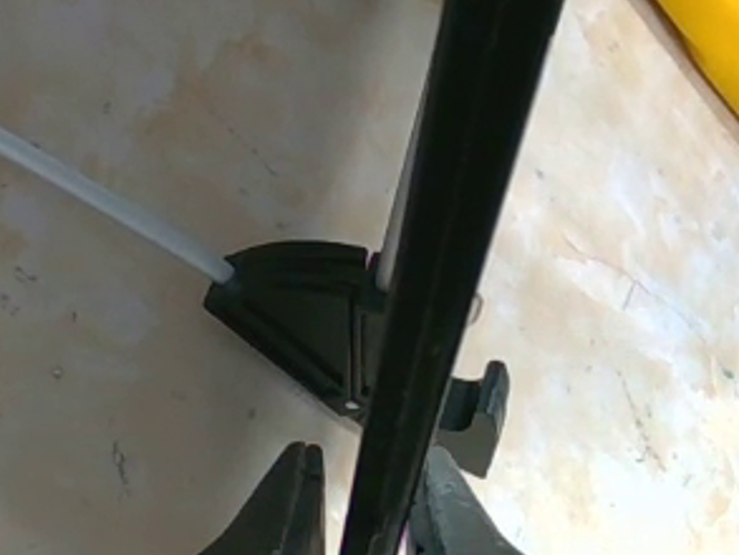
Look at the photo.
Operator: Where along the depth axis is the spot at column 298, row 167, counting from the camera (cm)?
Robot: In camera coordinates, the spot at column 298, row 167 has a depth of 26.1cm.
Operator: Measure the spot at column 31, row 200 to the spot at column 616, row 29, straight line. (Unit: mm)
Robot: The actual distance between the spot at column 31, row 200 and the spot at column 616, row 29 is close to 258mm.
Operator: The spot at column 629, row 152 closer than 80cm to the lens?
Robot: yes
